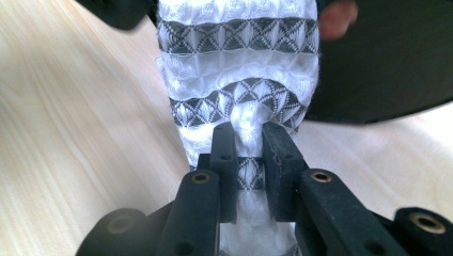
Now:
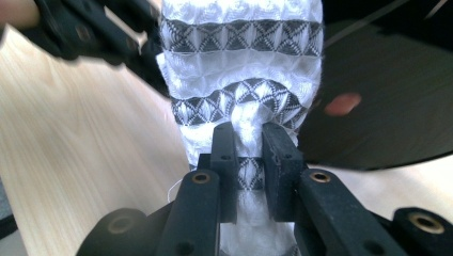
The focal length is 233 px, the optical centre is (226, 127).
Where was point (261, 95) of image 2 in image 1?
moved
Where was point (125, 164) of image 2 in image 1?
[78, 128]
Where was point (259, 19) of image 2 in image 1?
moved
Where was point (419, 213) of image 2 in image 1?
on the gripper
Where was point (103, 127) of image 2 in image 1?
[52, 86]
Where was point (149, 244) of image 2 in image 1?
on the gripper
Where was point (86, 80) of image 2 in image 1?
[32, 34]
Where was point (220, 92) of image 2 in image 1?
moved
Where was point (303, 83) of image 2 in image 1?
moved
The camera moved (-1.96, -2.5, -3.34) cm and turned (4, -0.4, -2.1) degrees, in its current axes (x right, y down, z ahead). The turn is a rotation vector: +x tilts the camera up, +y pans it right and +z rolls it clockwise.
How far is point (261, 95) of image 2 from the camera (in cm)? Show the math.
Match in image 1: it moved, so can't triangulate
Depth by eye: about 9.5 cm
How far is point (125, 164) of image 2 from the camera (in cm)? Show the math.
Match in image 1: (78, 128)
Lens distortion: small
Without the rotation = (78, 128) rotated by (-4, 0.4, 2.1) degrees = (80, 139)
Disparity in x = 80 - 125 = -45 px
Pixels from centre = 80 - 226 = -146 px
Depth = (focal length * move right - pixels from centre * move ahead) / disparity = (233 * (-1.96) - (-146) * (-3.34)) / (-45) = (-456.68 - 487.64) / (-45) = -944.32 / (-45) = 21.0 cm
